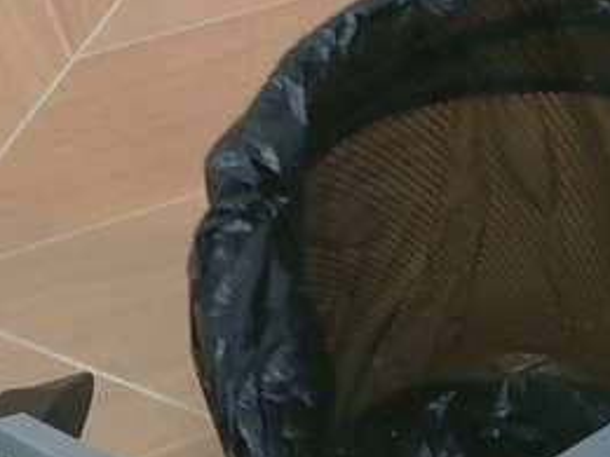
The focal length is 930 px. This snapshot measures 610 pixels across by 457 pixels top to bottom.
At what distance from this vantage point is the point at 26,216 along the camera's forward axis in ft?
1.750

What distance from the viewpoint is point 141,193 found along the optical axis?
54.7 cm

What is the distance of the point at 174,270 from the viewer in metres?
0.517

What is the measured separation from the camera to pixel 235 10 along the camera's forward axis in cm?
64.5

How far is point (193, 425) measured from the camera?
46.5cm

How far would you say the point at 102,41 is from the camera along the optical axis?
0.621 m

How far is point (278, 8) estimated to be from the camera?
646 mm
